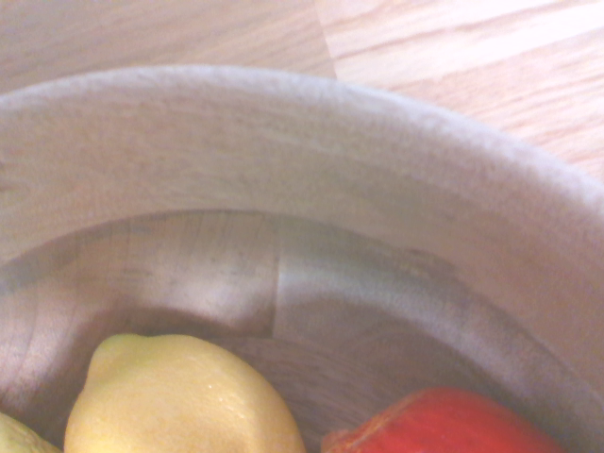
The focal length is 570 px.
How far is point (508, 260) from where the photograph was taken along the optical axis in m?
0.135

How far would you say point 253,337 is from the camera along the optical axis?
196 mm

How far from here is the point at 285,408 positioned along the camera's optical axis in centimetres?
18.4

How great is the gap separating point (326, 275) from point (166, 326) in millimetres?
61

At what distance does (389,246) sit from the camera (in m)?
0.155

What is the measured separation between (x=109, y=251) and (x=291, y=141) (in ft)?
0.247

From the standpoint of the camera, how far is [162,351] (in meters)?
0.175

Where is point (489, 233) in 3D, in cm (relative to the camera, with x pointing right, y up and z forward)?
(4.3, -0.3, 13.3)

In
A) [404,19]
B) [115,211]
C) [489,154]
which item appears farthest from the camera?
[404,19]

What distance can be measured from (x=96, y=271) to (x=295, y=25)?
130 mm

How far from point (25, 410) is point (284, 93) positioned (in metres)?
0.149

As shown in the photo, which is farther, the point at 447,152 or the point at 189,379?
the point at 189,379

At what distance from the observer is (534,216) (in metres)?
0.122

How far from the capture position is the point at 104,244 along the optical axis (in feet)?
0.568

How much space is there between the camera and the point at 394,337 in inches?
7.03

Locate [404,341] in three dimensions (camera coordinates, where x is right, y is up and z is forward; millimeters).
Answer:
(31, -37, 177)

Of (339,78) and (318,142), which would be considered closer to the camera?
(318,142)

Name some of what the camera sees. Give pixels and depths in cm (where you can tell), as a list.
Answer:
- apple (444,427)
- lemon (179,401): 16.4 cm
